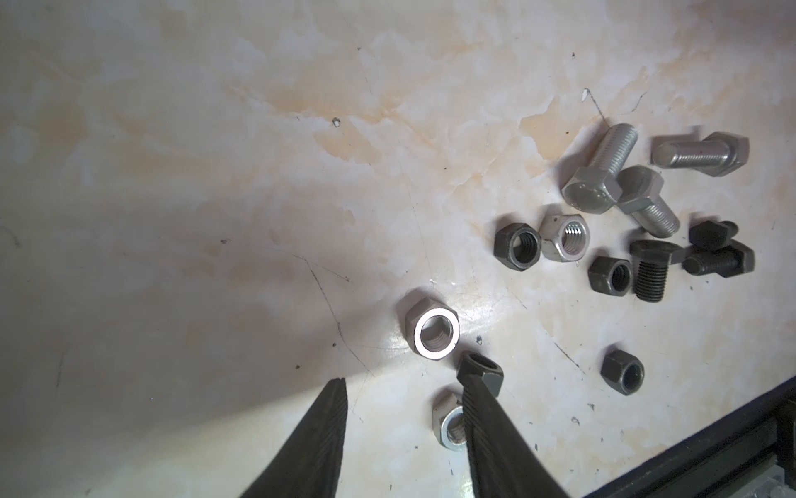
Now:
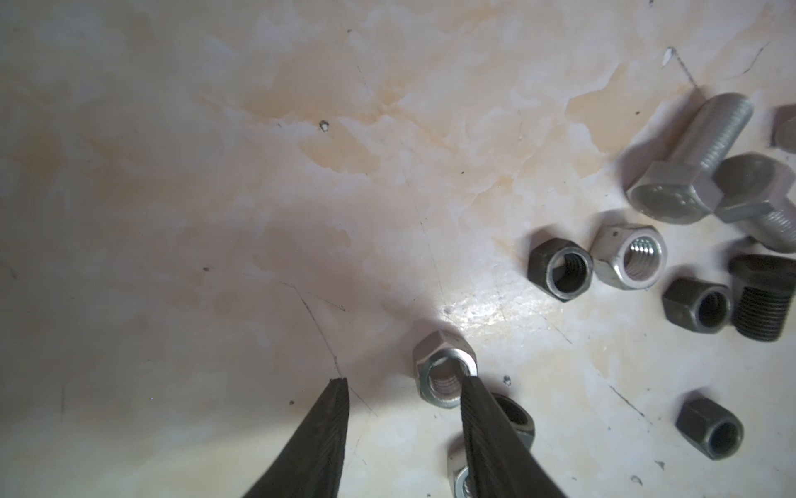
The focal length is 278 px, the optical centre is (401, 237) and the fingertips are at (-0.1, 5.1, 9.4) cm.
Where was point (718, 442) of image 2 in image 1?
[628, 380]
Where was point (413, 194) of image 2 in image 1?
[407, 184]
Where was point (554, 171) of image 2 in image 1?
[512, 171]
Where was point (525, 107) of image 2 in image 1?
[491, 122]
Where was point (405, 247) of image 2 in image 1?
[400, 227]
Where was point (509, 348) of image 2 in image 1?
[481, 313]
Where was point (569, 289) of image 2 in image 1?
[525, 260]
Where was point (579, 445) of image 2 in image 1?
[534, 394]
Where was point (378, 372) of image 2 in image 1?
[375, 336]
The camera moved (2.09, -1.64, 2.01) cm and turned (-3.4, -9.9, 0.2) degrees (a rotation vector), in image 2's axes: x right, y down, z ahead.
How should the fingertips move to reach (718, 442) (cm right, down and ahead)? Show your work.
Same point in image 1: (628, 380)
Lens distortion: small
Without the rotation = (628, 380) rotated by (3.4, 9.9, -0.2) degrees = (713, 382)
Parallax in y = 382 - 442 = -60 px
Pixels from centre = 382 - 237 = 145 px
Depth = (focal length * move down - pixels from centre * move ahead) / parallax = (278 * (-1.64) - 145 * 2.01) / (-60) = (-455.92 - 291.45) / (-60) = -747.37 / (-60) = 12.5 cm
Right of the camera ≈ 14.2 cm
Down from the camera ≈ 8.7 cm
Offset = (right, down, depth) - fingertips = (14.2, 8.7, 12.5) - (-0.1, 5.1, 9.4) = (14.3, 3.6, 3.1) cm
Between the fingers? no
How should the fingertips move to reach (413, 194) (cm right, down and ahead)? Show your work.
Same point in image 1: (407, 184)
Lens distortion: small
Without the rotation = (407, 184) rotated by (3.4, 9.9, -0.2) degrees = (456, 165)
Parallax in x = 456 - 413 = 43 px
Pixels from centre = 456 - 401 = 55 px
Depth = (focal length * move right - pixels from centre * move ahead) / parallax = (278 * 2.09 - 55 * 2.01) / 43 = (581.02 - 110.55) / 43 = 470.47 / 43 = 10.9 cm
Right of the camera = (x - centre x) * depth / focal length = (413 - 401) * 10.9 / 278 = 0.5 cm
Down from the camera = (y - centre y) * depth / focal length = (194 - 237) * 10.9 / 278 = -1.7 cm
Offset = (right, down, depth) - fingertips = (0.5, -1.7, 10.9) - (-0.1, 5.1, 9.4) = (0.6, -6.8, 1.5) cm
Between the fingers? no
